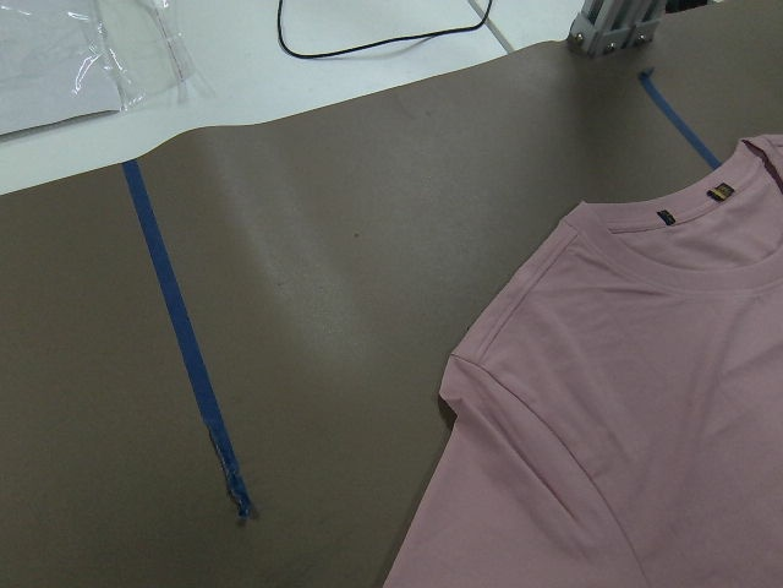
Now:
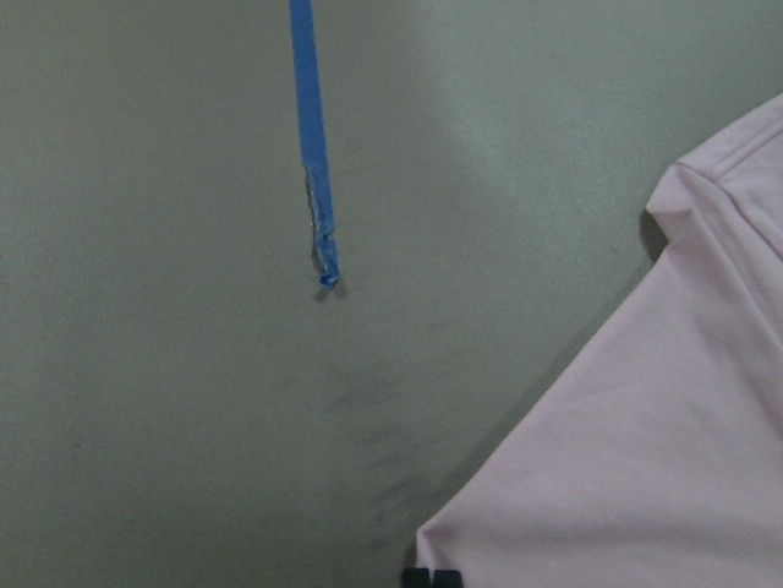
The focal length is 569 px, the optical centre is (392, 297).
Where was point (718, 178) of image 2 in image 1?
[479, 360]
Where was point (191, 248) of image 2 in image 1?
[140, 513]
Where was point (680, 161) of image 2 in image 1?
[454, 353]
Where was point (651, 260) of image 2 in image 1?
[449, 430]
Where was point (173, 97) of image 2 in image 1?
[92, 391]
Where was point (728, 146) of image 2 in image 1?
[483, 332]
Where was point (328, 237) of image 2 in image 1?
[236, 475]
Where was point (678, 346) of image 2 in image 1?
[474, 488]
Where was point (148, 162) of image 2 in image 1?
[88, 452]
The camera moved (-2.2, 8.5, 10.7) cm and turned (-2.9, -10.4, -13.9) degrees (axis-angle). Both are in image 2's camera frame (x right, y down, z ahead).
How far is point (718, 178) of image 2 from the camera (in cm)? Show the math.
Same point in image 1: (479, 360)
Lens distortion: small
Without the rotation = (479, 360) rotated by (2.9, 10.4, 13.9) degrees = (572, 366)
Disparity in y = 366 - 178 = 188 px
Pixels from centre = 366 - 297 = 69 px
Depth = (focal length · move down - pixels from centre · move ahead) / disparity = (569 · 8.5 - 69 · 10.7) / 188 = (4836.5 - 738.3) / 188 = 4098.2 / 188 = 21.8 cm
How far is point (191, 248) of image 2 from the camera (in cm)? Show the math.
Same point in image 1: (140, 513)
Lens distortion: small
Without the rotation = (140, 513) rotated by (2.9, 10.4, 13.9) degrees = (221, 419)
Disparity in y = 419 - 248 = 171 px
Pixels from centre = 419 - 297 = 122 px
Depth = (focal length · move down - pixels from centre · move ahead) / disparity = (569 · 8.5 - 122 · 10.7) / 171 = (4836.5 - 1305.4) / 171 = 3531.1 / 171 = 20.6 cm
